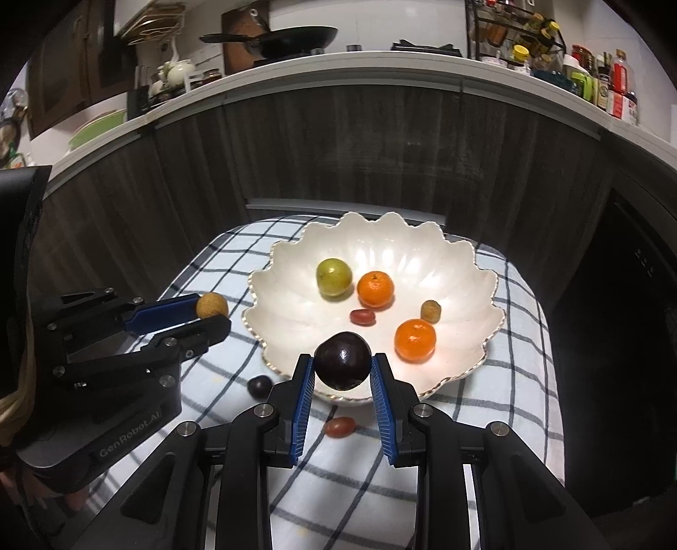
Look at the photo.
Measured against the white scalloped bowl located at (x=423, y=254), does the dark grape located at (x=259, y=386) sit left or right in the frame?
[1] left
[2] right
[1] left
To be at the dark grape located at (x=259, y=386), must the dark plum go farther from the camera or closer to it?
[1] farther
[2] closer
[1] farther
Is the dark plum narrow enough to go between the gripper's fingers at their full opening of 3.9 cm?
[1] No
[2] Yes
[2] Yes
Suppose the white scalloped bowl located at (x=423, y=254) doesn't move. Would the dark grape located at (x=259, y=386) have to travel farther from the camera or closer to the camera to reach it?
[1] closer
[2] farther
[2] farther
